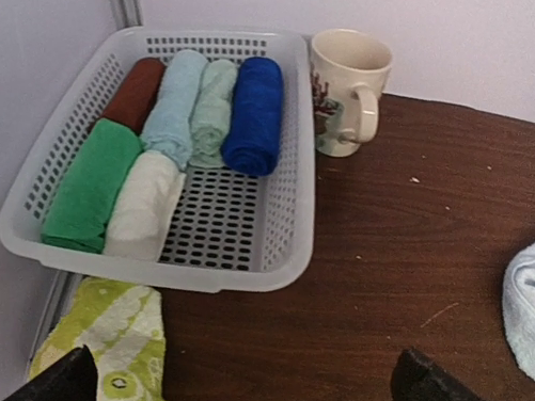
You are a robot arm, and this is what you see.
To push the pale blue towel at [166, 134] off the farther of the photo's left and right edges, which side of it do I poke, right or left? left
If this photo were printed as a transparency, would the mug at [367, 60] appear on the right or left when viewed face-up? right
